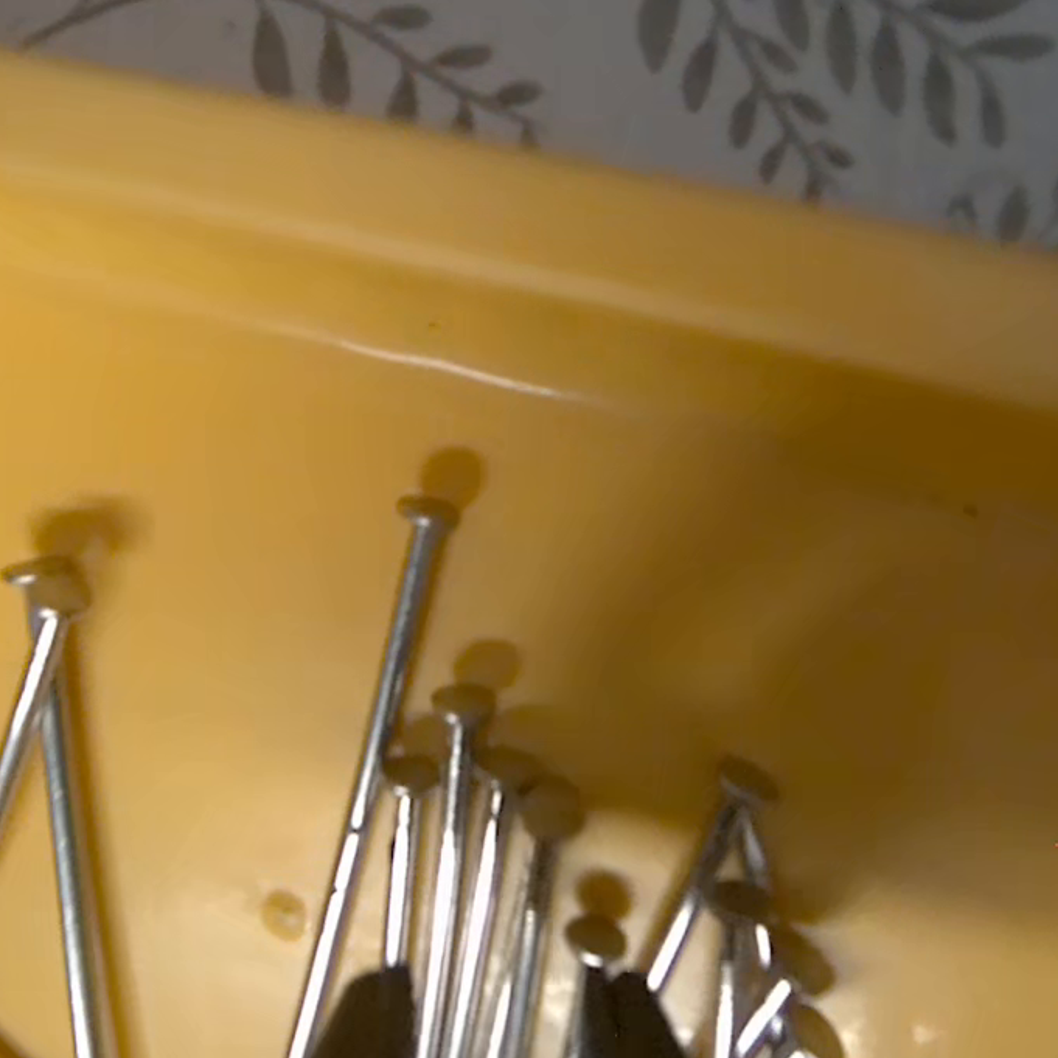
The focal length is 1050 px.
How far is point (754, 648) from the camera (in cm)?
10.8
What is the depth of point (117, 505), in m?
0.123
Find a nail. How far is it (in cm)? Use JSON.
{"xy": [434, 518], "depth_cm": 11.2}
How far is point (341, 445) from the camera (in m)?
0.115
